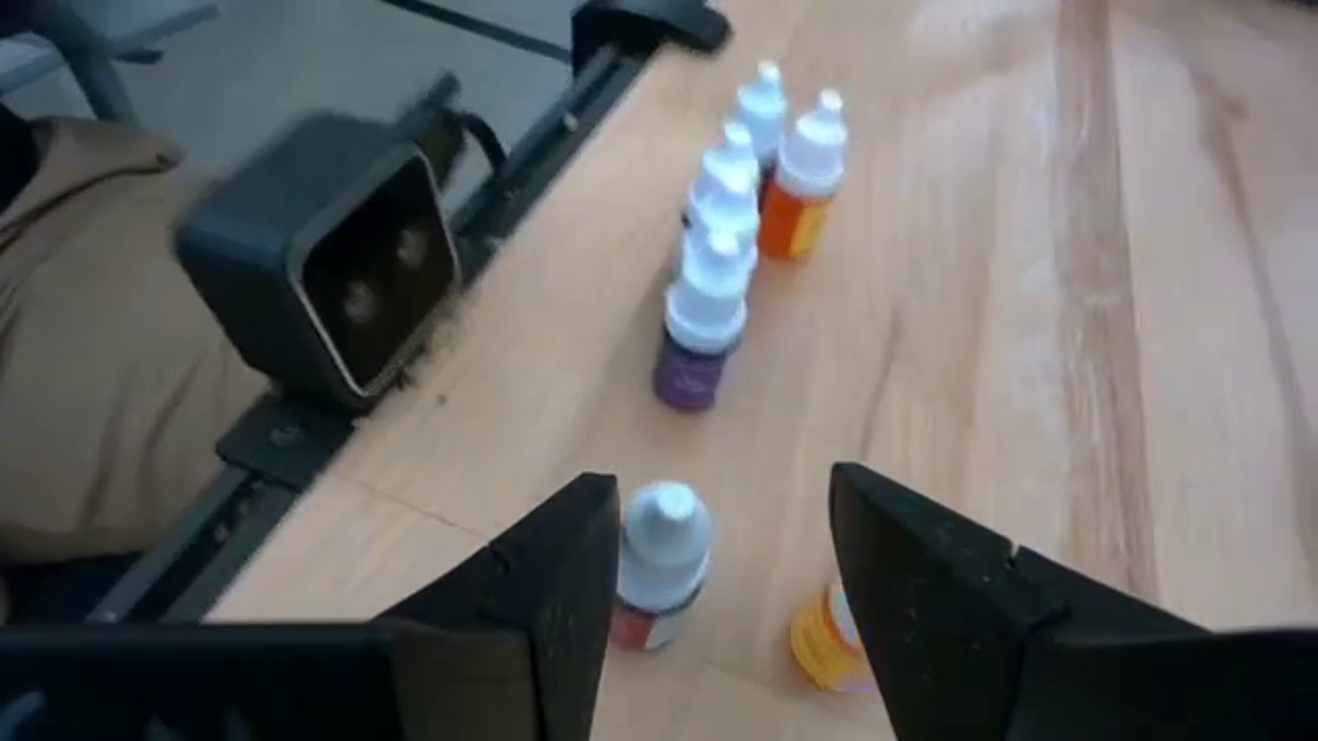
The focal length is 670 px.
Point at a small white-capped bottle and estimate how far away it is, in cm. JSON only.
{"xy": [660, 560], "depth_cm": 10.5}
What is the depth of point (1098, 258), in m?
0.221
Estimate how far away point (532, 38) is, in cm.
170.8
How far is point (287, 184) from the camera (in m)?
0.120
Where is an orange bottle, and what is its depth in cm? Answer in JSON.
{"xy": [822, 639], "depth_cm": 12.2}
